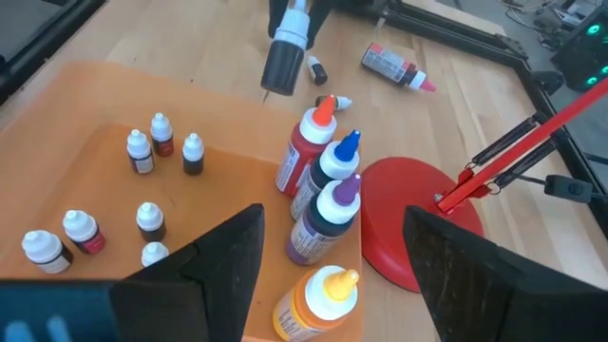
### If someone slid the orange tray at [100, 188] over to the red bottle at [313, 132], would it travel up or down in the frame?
up

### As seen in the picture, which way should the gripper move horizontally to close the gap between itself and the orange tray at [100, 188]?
left

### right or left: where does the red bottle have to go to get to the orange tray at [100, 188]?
left

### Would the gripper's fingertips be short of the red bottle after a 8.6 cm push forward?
yes

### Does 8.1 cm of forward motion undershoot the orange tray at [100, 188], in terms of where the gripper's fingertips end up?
yes

